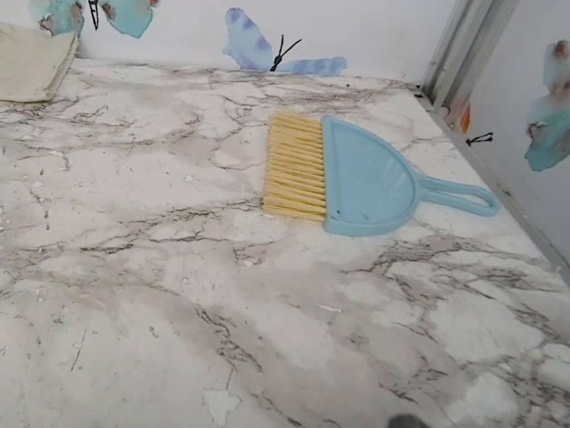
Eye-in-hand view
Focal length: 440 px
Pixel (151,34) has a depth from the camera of 0.438 m.
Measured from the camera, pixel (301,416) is 0.208 m away.
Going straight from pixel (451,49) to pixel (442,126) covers 0.097 m.
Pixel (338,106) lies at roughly 0.425 m from the camera.
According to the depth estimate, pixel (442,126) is 0.451 m from the camera.
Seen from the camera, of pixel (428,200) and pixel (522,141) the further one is pixel (522,141).
